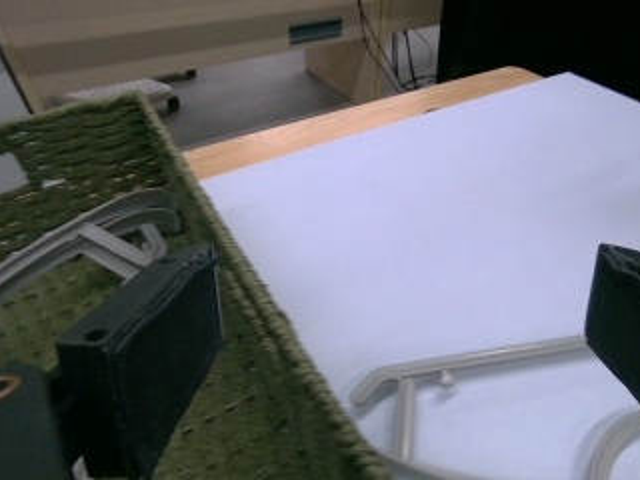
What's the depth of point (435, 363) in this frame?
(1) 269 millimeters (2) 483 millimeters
1
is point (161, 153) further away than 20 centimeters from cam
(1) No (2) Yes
2
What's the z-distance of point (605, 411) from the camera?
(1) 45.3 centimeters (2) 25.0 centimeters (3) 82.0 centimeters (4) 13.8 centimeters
2
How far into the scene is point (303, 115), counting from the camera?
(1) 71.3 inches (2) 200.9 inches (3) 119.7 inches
1
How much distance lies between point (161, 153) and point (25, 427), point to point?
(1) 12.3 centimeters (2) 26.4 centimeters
2
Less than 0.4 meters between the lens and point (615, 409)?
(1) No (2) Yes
2
